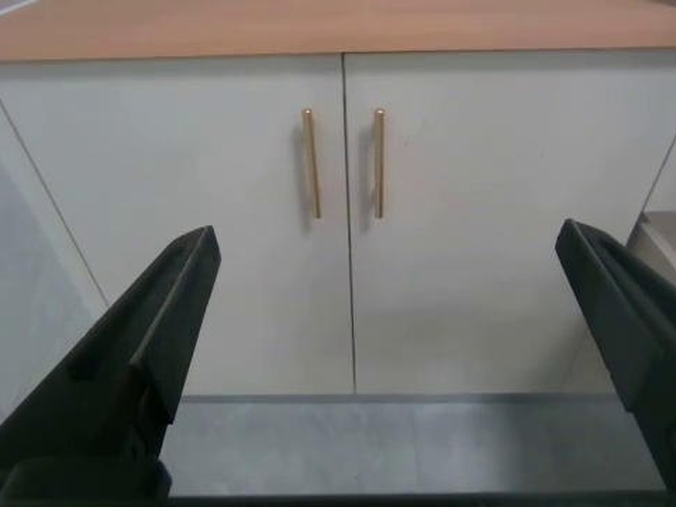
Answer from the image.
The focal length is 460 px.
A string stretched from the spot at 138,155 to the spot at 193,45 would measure 16.8 centimetres.
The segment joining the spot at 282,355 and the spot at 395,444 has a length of 31.7 centimetres.
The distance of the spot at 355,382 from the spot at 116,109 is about 62.9 centimetres.
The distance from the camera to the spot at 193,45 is 49.3 centimetres.
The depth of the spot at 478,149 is 56.8 centimetres.
